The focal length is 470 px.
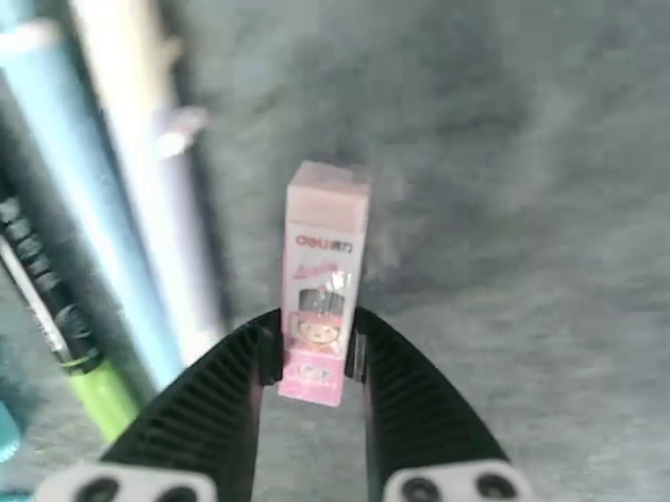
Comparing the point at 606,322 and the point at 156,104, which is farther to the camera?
the point at 606,322

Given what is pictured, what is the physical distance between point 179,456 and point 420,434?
0.043 meters

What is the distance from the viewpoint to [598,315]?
123 millimetres

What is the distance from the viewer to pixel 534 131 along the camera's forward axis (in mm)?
97

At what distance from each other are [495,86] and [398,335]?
0.059 m

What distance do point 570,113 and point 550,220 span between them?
0.025m

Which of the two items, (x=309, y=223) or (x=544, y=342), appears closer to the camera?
(x=309, y=223)

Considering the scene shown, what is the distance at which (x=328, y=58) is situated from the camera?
0.300 ft

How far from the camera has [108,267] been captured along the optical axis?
11.2 cm

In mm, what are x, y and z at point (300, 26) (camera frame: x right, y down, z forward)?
(-8, -42, 89)

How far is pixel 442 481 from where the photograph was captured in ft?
0.240

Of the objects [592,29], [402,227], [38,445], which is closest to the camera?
[592,29]

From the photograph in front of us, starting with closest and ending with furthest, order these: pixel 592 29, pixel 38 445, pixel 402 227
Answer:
pixel 592 29 < pixel 402 227 < pixel 38 445

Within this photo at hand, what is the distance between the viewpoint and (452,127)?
0.098 metres

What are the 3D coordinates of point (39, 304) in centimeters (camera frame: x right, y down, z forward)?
(-7.7, 1.3, 12.0)

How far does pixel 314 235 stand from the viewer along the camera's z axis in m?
0.097

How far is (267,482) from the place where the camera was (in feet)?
0.565

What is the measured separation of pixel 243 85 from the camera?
95 millimetres

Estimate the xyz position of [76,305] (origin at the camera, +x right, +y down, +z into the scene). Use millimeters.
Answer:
(-72, 15, 127)

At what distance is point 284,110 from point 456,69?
35mm

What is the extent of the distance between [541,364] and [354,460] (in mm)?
72

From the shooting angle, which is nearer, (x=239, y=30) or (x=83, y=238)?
(x=239, y=30)

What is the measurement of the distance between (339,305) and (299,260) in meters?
0.014
